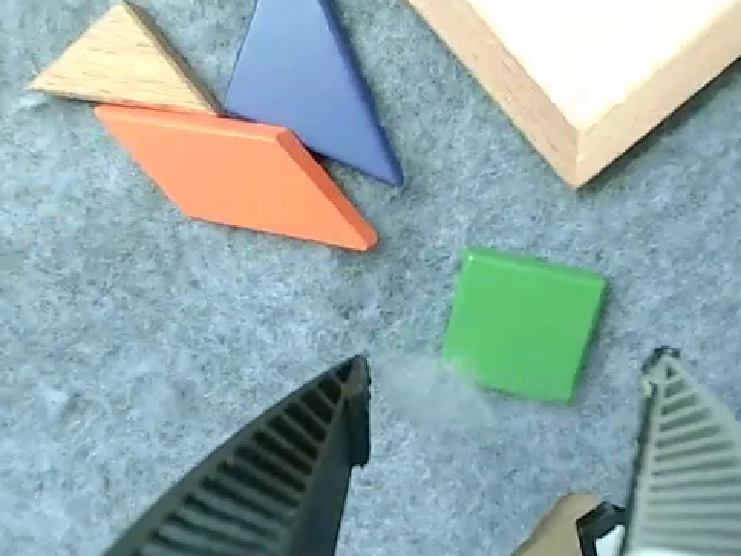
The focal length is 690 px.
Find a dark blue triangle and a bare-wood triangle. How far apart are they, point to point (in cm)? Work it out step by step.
Dark blue triangle: at (306, 60), depth ~ 16.0 cm
Bare-wood triangle: at (129, 60), depth ~ 16.4 cm
Difference across the image ~ 4.2 cm
Depth difference = 16.4 - 16.0 = 0.4 cm
Distance = sqrt(difference across the image**2 + depth difference**2) = sqrt(4.2**2 + 0.4**2) = 4.2 cm
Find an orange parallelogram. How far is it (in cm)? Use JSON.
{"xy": [236, 175], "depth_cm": 16.3}
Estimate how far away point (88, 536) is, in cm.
20.7
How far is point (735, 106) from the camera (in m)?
0.162
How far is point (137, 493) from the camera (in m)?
0.203
